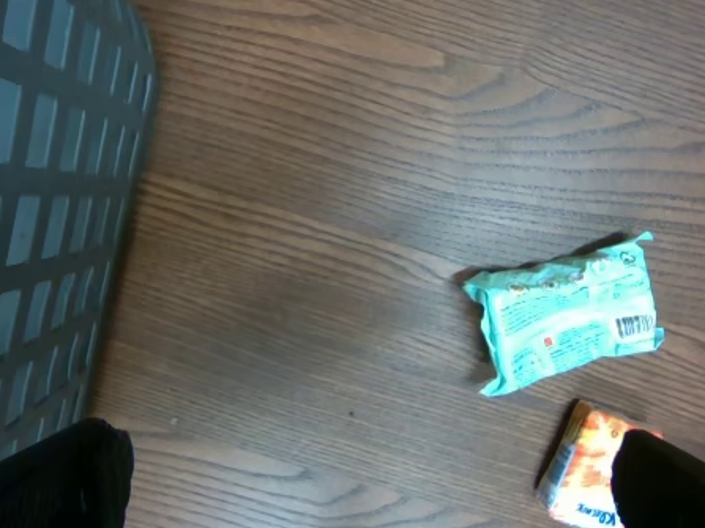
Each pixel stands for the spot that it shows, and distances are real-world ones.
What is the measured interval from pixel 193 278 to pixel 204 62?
0.135 metres

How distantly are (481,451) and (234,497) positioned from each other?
0.561 ft

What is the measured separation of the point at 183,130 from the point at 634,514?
1.022ft

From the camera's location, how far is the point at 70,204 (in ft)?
0.730

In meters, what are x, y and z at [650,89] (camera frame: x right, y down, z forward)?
(0.190, -0.112, 0.318)

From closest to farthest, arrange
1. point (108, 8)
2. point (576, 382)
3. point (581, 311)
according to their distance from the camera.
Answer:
point (108, 8) → point (581, 311) → point (576, 382)

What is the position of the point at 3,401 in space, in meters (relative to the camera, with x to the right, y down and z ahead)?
(-0.139, 0.055, 0.207)

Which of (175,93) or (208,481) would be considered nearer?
(175,93)

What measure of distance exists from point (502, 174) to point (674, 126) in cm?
11.5

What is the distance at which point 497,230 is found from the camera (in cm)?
32.8

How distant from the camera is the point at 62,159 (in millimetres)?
206

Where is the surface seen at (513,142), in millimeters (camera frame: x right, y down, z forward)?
(103, -77, 323)

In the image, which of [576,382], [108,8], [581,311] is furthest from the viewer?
[576,382]

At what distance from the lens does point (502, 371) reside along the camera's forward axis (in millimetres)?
303

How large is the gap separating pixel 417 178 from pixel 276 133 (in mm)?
93

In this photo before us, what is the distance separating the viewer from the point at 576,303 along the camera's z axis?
305 millimetres

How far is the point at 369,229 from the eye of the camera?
1.080ft

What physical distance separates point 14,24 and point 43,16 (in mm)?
15

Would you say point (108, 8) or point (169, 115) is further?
point (169, 115)

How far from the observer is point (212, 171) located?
0.327m

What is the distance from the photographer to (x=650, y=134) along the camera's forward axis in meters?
0.321

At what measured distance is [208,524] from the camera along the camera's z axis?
35.0 centimetres

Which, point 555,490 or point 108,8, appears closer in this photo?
point 108,8
